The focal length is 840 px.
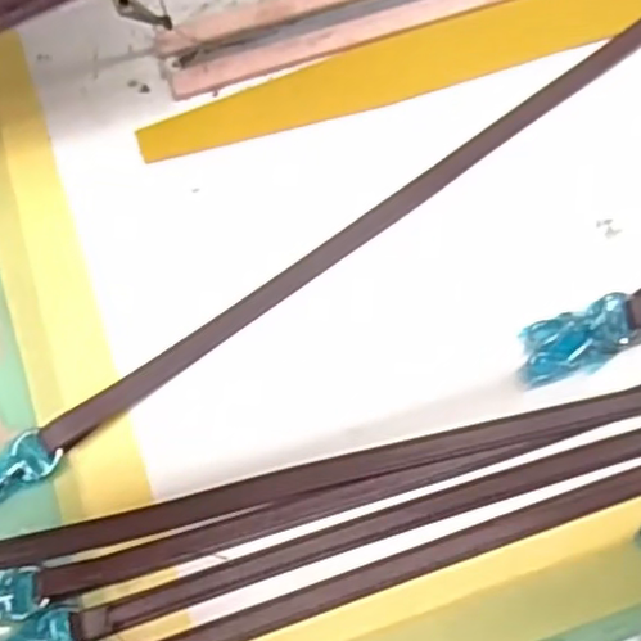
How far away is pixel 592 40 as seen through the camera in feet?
1.40

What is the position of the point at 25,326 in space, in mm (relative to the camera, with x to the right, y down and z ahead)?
(-139, 3, 401)

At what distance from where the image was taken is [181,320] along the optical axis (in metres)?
0.40

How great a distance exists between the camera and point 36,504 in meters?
0.38

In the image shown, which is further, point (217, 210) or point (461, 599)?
point (217, 210)

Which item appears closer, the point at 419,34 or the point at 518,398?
the point at 518,398

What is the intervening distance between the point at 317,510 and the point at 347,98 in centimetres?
21.0

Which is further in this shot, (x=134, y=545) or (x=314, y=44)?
(x=314, y=44)

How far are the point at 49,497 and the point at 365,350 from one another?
0.511ft

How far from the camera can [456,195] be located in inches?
16.13

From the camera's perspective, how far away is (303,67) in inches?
17.17

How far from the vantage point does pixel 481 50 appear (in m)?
0.43

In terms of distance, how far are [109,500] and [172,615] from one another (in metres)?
0.06

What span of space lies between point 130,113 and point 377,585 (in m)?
0.26

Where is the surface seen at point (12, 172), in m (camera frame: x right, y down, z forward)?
(-0.155, -0.075, 0.426)

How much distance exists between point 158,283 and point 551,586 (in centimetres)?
22.6

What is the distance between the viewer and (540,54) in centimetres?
42.8

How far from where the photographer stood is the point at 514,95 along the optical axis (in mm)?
422

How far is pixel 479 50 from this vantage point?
43.4 cm

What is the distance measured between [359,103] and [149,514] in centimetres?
22.8

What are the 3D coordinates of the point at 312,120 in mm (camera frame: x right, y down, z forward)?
(-4, -104, 432)
